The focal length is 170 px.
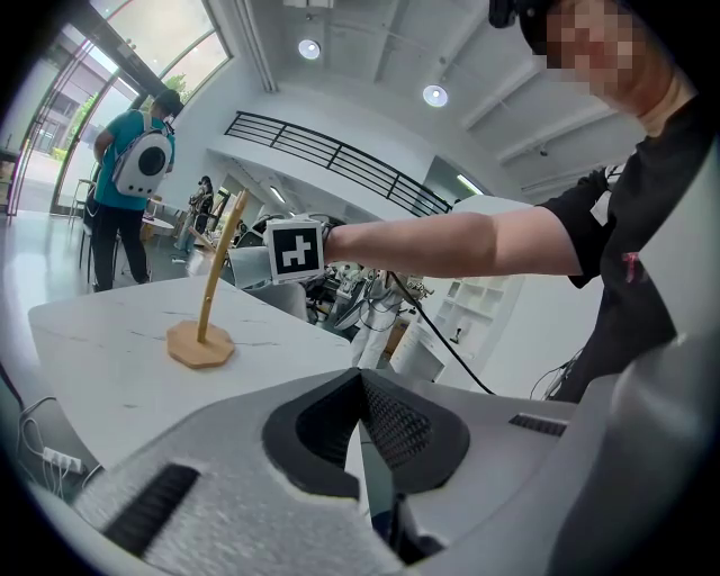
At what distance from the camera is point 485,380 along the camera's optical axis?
152.9 centimetres

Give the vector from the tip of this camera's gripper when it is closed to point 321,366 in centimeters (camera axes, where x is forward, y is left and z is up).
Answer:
(35.2, 12.3, -18.1)

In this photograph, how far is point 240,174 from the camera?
143.46 inches

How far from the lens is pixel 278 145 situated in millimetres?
3047

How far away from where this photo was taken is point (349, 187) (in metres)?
3.430

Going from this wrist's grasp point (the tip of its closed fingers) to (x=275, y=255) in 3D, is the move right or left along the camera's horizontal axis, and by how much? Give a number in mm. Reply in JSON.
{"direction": "left", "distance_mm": 103}

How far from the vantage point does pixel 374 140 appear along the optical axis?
3250mm

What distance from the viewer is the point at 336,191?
3.414m

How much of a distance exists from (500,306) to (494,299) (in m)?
0.147

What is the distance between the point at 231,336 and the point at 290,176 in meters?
4.004

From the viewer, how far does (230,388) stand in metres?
0.243

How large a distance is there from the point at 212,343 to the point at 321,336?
39.4 centimetres

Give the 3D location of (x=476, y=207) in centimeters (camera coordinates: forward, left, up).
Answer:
(299.6, -244.6, 166.0)

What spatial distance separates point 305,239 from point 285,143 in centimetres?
466.1

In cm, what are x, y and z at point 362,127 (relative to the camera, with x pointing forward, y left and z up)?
(315.4, -5.4, 375.1)

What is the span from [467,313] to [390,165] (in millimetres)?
3510

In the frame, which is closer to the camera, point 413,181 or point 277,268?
point 277,268

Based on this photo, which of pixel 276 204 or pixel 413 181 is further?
pixel 276 204

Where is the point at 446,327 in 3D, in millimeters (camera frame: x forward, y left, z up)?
(2348, -1279, -630)

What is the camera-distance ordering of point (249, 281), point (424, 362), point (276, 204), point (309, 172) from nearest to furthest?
1. point (249, 281)
2. point (424, 362)
3. point (309, 172)
4. point (276, 204)

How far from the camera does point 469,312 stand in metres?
2.096

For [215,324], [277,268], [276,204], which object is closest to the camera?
[277,268]

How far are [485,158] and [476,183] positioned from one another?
928mm

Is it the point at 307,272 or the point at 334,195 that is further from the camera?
the point at 334,195

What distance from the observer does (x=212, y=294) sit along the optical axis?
280mm

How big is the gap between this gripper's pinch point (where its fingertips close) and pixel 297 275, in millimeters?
134

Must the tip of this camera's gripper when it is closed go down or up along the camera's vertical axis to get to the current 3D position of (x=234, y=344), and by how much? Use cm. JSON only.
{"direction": "down", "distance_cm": 9.5}
